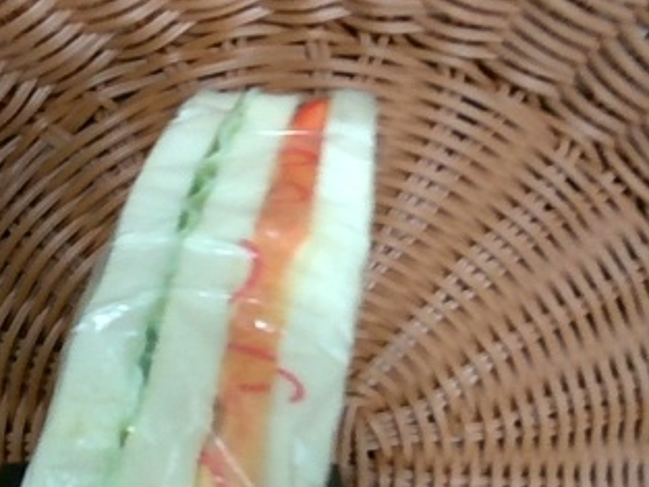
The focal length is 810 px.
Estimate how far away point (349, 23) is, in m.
0.20
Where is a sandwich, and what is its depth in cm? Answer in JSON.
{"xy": [218, 355], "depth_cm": 14.7}
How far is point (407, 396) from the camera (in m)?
0.22
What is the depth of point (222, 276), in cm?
15.8
